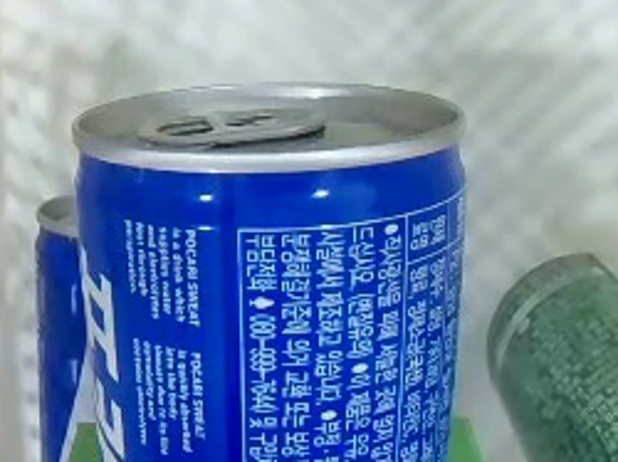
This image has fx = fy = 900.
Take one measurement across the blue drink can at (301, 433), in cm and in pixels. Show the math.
True size ≈ 4.5 cm
Opposite edges: (100, 433), (448, 433)
Apparent size = 448 − 100 = 348 px
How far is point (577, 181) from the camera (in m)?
0.23
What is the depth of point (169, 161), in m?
0.10
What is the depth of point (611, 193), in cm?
22.6
